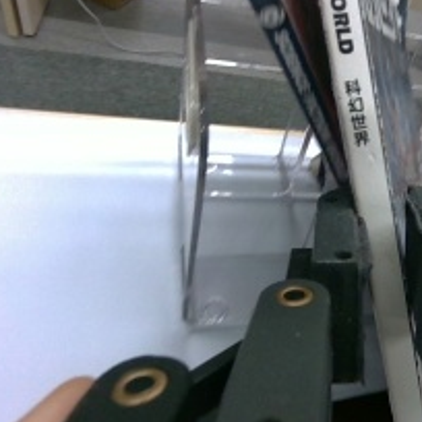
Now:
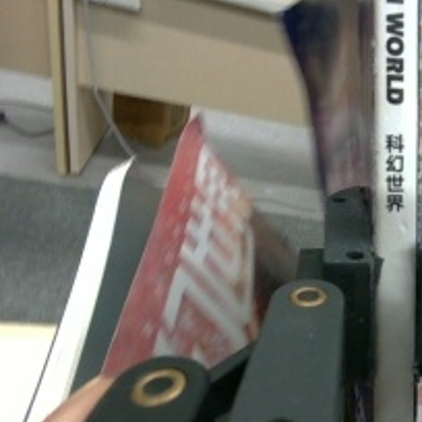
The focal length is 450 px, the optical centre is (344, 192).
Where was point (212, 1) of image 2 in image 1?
out of view
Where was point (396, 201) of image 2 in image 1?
moved
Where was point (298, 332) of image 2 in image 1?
on the gripper
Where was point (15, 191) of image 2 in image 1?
out of view
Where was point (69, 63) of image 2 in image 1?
out of view
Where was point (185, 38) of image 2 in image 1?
out of view
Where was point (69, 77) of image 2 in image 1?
out of view
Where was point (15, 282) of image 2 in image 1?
out of view
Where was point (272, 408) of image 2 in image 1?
on the gripper
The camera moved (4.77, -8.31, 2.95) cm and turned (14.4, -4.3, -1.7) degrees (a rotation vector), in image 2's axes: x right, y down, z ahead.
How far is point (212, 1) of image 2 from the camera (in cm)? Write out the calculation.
Same point in image 1: out of view, so can't triangulate
Depth by eye ≈ 125.7 cm
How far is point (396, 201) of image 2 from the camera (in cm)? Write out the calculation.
Same point in image 1: it moved, so can't triangulate
Depth by eye ≈ 8.2 cm
